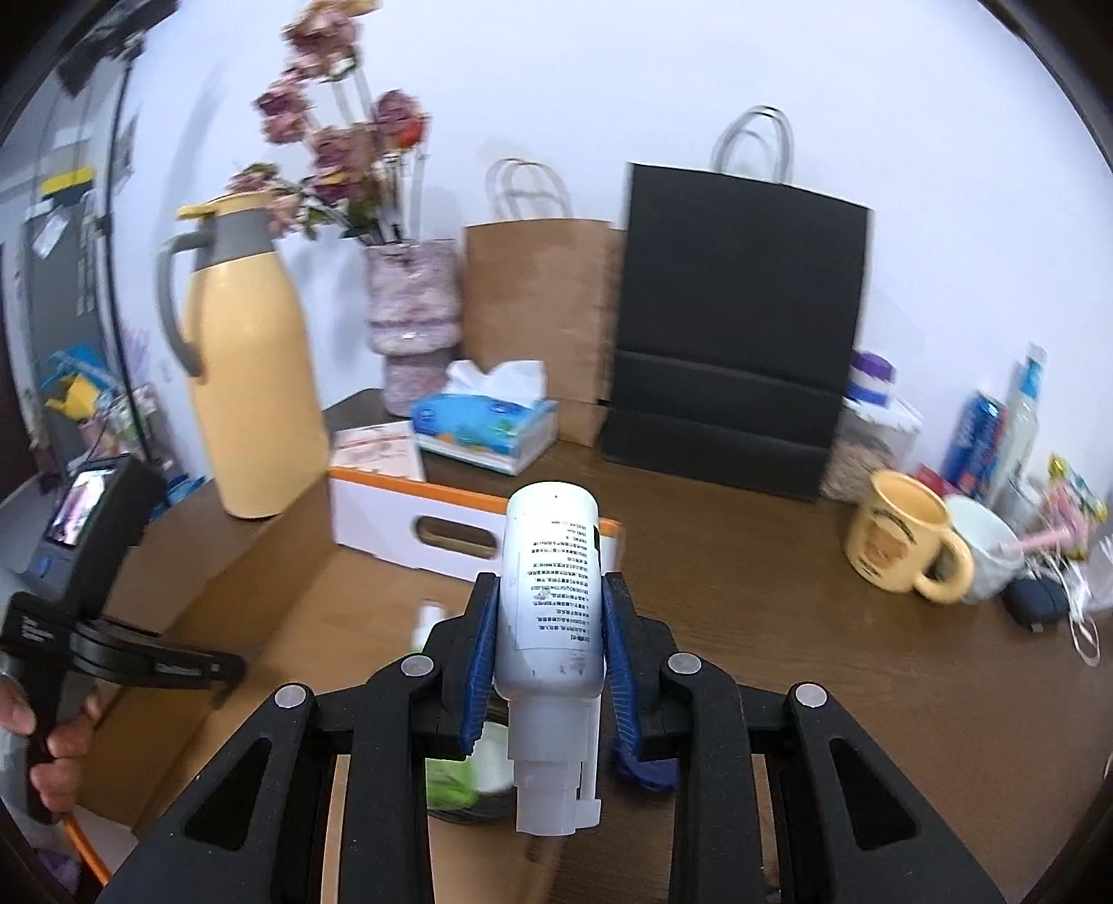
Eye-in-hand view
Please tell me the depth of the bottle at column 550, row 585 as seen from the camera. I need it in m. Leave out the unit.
0.105
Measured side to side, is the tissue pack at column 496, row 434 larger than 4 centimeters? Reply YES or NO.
YES.
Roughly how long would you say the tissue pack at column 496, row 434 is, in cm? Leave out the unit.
16.1
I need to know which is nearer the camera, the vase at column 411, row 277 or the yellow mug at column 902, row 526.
yellow mug
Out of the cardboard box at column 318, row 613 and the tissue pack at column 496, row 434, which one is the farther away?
tissue pack
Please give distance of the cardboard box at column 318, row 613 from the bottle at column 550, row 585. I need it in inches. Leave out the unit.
9.5
